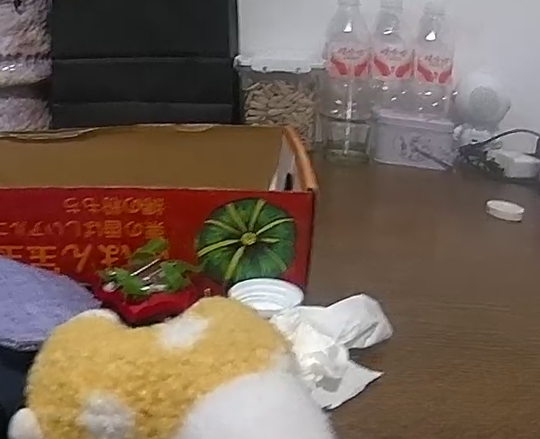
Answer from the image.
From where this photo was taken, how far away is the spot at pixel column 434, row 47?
0.831 m
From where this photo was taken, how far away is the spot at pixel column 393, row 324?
0.353 m
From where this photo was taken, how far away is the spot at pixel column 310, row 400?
0.200 m
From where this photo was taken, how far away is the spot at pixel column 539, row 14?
0.835 m
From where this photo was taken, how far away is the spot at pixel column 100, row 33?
0.778 m
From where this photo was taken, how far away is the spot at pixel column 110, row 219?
0.346 m
